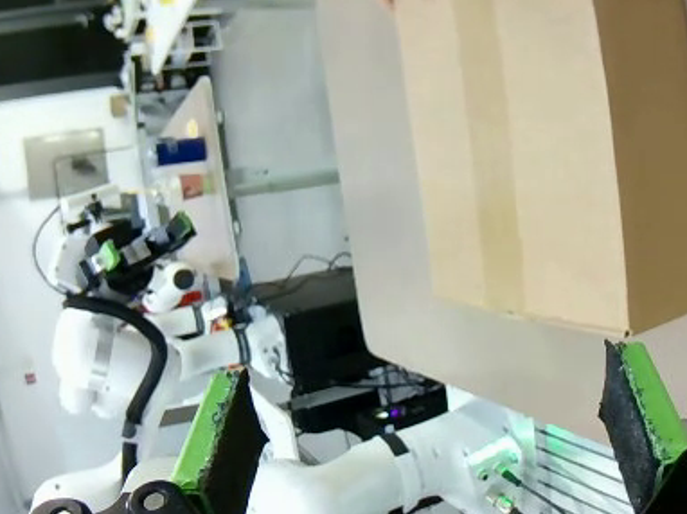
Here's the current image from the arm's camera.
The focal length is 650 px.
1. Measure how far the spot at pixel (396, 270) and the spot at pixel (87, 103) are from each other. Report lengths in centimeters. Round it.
about 456 cm
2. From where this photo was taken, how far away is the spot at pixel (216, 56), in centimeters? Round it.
about 452 cm
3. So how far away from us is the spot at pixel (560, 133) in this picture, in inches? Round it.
about 16 in
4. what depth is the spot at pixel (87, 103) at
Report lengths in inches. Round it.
about 188 in
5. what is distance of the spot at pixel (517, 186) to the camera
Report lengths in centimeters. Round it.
about 47 cm
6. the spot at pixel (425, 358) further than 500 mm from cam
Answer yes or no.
yes
